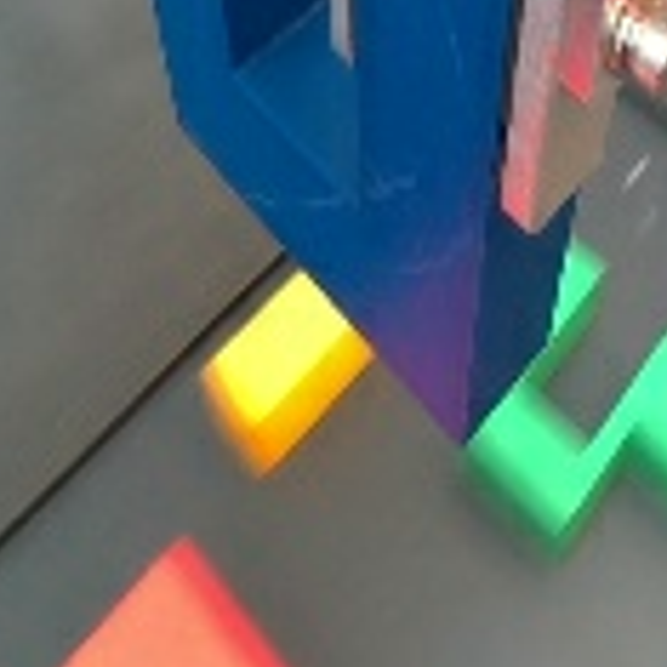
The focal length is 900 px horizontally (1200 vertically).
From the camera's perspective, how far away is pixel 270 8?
0.669ft

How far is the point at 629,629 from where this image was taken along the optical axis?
402mm

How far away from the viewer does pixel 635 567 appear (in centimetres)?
41.5

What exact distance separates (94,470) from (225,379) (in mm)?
81

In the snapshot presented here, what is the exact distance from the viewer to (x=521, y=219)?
0.144 metres

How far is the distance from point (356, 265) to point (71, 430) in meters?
0.293

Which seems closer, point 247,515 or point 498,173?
point 498,173

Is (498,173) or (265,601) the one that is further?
(265,601)

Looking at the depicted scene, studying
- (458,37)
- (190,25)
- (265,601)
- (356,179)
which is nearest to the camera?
(458,37)

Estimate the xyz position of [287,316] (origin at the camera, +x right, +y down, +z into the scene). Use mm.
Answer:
(-22, -7, 450)

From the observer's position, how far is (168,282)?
47.8cm

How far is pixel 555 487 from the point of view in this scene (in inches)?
15.90

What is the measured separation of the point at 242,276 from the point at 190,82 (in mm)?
274

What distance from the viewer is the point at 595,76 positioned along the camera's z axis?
0.119 m

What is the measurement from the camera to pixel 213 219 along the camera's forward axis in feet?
1.606

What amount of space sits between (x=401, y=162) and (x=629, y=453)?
11.92 inches

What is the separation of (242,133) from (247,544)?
0.813 ft

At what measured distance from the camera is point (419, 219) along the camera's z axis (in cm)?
17.0

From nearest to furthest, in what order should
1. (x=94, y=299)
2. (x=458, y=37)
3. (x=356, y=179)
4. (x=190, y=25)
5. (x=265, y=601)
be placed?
(x=458, y=37) → (x=356, y=179) → (x=190, y=25) → (x=265, y=601) → (x=94, y=299)

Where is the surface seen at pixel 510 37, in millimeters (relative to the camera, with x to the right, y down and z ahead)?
(26, -33, 129)

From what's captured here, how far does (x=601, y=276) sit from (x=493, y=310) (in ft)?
1.116

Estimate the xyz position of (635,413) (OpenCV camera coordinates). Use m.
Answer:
(0.144, 0.028, 0.418)

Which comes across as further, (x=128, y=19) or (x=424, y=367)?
(x=128, y=19)
